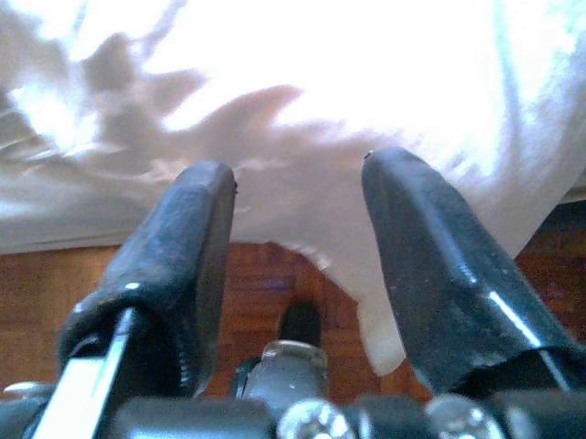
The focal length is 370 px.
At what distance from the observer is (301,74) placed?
220 mm

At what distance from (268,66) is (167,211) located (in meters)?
0.185

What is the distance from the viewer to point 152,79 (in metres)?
0.245

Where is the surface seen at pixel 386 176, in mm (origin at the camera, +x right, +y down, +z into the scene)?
(21, -9, 84)

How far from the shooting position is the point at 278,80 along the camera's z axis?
225mm

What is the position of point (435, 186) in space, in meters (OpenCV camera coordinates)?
(0.028, -0.006, 0.072)

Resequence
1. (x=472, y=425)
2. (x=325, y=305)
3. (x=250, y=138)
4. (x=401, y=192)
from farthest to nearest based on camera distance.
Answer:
(x=325, y=305), (x=250, y=138), (x=401, y=192), (x=472, y=425)

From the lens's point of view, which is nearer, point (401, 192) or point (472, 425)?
point (472, 425)

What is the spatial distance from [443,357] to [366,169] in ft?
0.170

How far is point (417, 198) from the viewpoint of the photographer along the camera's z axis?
0.070 metres

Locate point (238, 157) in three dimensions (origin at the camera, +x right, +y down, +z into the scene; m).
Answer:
(-0.038, -0.039, 0.241)

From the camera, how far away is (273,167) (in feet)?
0.780

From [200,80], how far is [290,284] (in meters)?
0.528

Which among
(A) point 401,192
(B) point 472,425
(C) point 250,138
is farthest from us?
(C) point 250,138

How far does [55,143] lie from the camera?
0.257 m

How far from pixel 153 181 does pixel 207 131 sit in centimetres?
5.6

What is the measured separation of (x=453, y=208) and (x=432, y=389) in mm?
33

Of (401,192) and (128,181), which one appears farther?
(128,181)

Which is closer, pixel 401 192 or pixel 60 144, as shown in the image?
pixel 401 192

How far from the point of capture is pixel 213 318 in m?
0.068

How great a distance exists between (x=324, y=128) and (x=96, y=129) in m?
0.162

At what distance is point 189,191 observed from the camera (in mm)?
71

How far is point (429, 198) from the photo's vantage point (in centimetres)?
6.8
